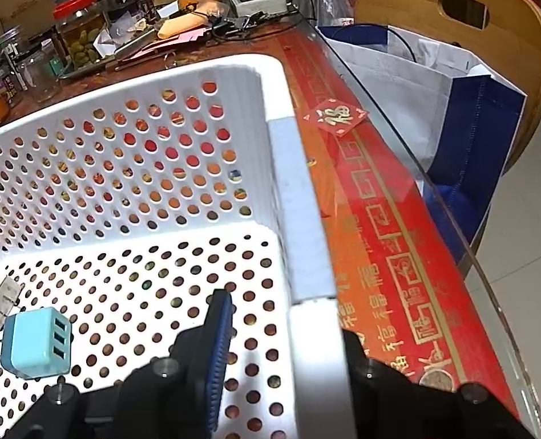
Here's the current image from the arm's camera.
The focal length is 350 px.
Input: How far off is pixel (60, 303) from whoever took this picture in cm?
Output: Approximately 20.9 centimetres.
Input: How far off is pixel (150, 18) from whoever took this picture in cm?
Output: Approximately 56.4 centimetres.
Input: How far off is pixel (383, 207) from whoever took this picture in cm?
Output: Approximately 25.9 centimetres.
Input: How far off is pixel (298, 43) from whoever took this picture in cm?
Output: Approximately 48.8 centimetres.
Input: How far off is pixel (44, 329) from whoever took this picture in cm?
Output: Approximately 17.1 centimetres.
Input: How far off is pixel (533, 165) from whoever took this picture in cm?
Output: Approximately 126.5 centimetres.
Input: Work out how far pixel (68, 92) is from the camera's viewpoint. (in cm)
Output: Approximately 47.9 centimetres.
Input: What's the straight distance from pixel (68, 92) over to pixel (383, 207) in cm?
Output: Approximately 51.1 centimetres.
